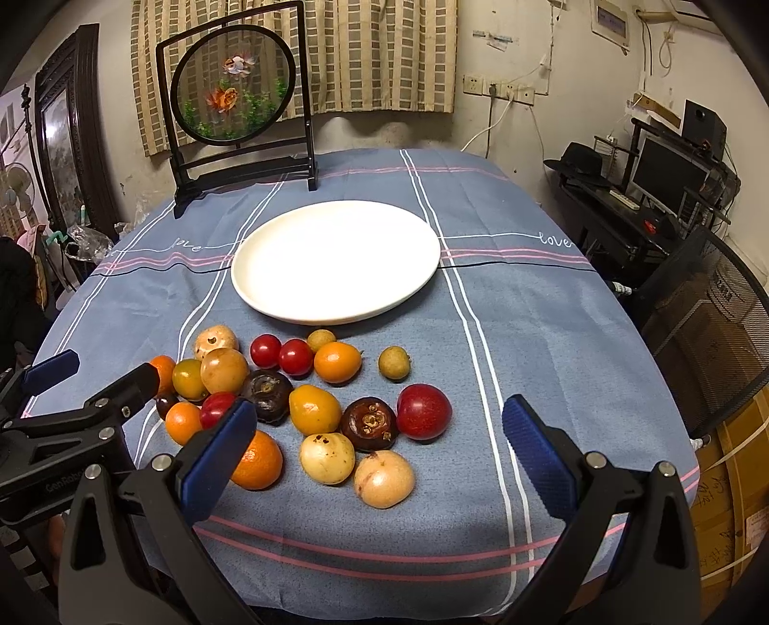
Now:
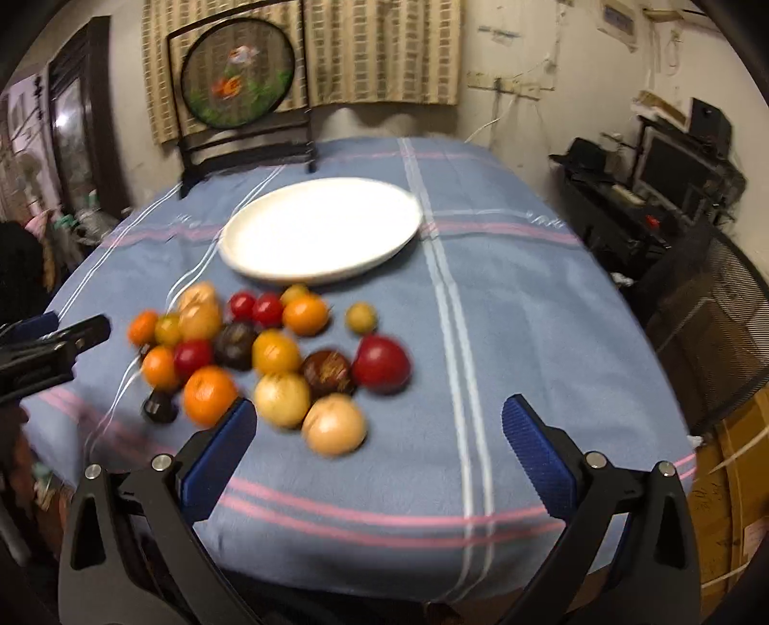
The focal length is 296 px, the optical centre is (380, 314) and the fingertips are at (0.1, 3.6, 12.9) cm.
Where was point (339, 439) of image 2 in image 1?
[392, 493]
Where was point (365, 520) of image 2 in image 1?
[422, 562]
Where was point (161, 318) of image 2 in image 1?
[178, 363]
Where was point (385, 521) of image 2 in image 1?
[440, 560]
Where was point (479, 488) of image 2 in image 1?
[520, 520]
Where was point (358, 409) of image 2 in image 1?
[406, 460]
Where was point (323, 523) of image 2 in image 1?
[384, 569]
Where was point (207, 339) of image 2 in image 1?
[234, 390]
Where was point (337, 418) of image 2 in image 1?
[388, 473]
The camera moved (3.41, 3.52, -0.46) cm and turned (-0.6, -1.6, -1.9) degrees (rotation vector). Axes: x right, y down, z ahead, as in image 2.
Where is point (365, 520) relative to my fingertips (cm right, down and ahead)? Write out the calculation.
In image 1: (422, 562)
Lens distortion: too large to triangulate
Depth by eye ≈ 14.2 cm
Right of the camera ≈ -0.9 cm
Down from the camera ≈ 12.0 cm
From the fingertips = (right, down, depth) - fingertips = (-0.9, 12.0, 14.2) - (0.1, 3.6, 12.9) = (-1.0, 8.4, 1.3) cm
Between the fingers? no
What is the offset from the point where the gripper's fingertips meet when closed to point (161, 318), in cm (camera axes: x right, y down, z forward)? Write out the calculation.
In image 1: (178, 363)
Lens distortion: too large to triangulate
Depth by eye ≈ 23.2 cm
Right of the camera ≈ -21.5 cm
Down from the camera ≈ 0.3 cm
From the fingertips = (right, down, depth) - fingertips = (-21.5, 0.3, 23.2) - (0.1, 3.6, 12.9) = (-21.6, -3.3, 10.3) cm
Between the fingers? no
